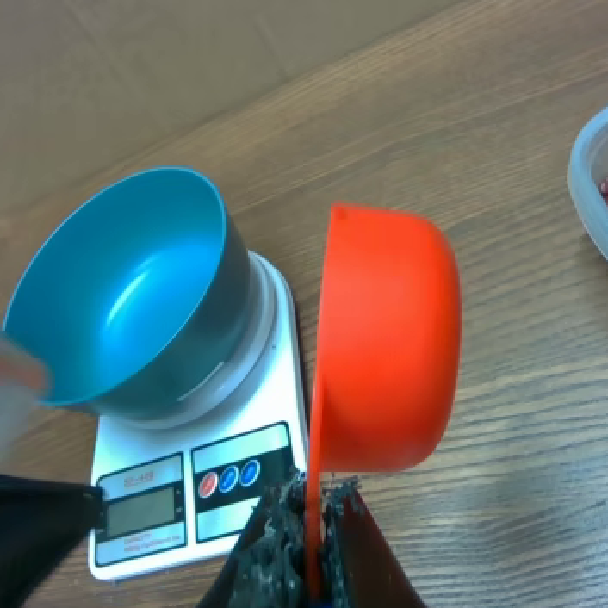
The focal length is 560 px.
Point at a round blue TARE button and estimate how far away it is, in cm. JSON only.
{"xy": [229, 476], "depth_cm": 32.7}
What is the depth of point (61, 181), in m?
0.64
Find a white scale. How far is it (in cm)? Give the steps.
Pixel: (183, 472)
Edge pixels: (90, 566), (297, 340)
Apparent size = sqrt((297 - 90)^2 + (566 - 340)^2) = 306 px
Real size ≈ 18.8 cm
Distance from the camera = focal length * real size / apparent size = 560 * 18.8 / 306 = 34.4 cm
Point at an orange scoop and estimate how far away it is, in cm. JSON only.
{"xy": [390, 302], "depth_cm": 9.9}
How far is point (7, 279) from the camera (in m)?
0.59
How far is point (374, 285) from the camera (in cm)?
10.0
